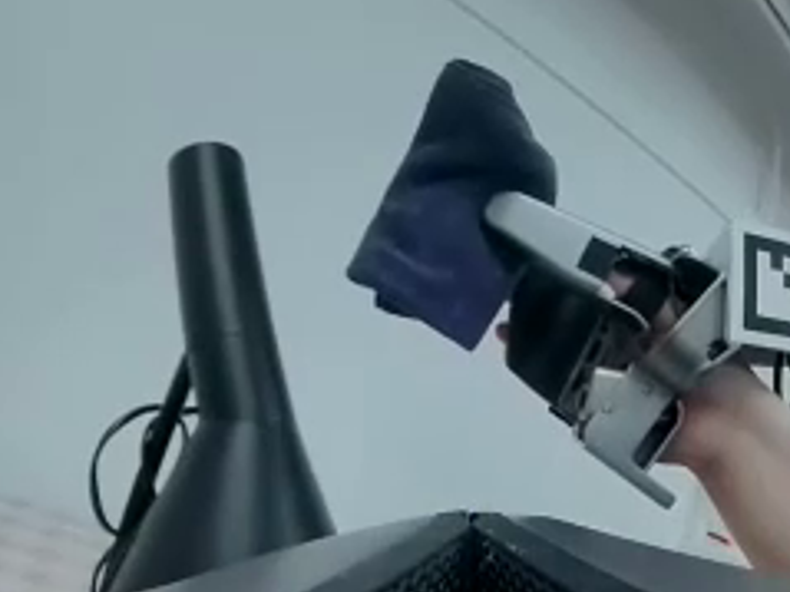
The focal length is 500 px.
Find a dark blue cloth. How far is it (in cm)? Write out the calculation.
Location: (428, 259)
Endpoints: (411, 316), (514, 101)
Size in pixels = √((514 − 411)² + (316 − 101)²) = 238 px
Physical size ≈ 13.3 cm
Distance from the camera = focal length × physical size / size in pixels = 500 × 13.3 / 238 = 27.9 cm
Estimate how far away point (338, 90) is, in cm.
109.5
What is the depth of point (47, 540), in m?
0.572
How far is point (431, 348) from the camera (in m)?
1.184
